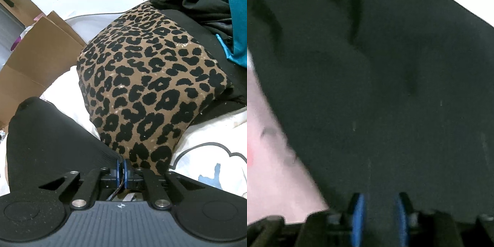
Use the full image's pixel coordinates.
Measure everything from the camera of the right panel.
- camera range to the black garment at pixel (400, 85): 26.1 cm
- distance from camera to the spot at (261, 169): 23.7 cm
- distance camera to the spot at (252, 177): 23.4 cm
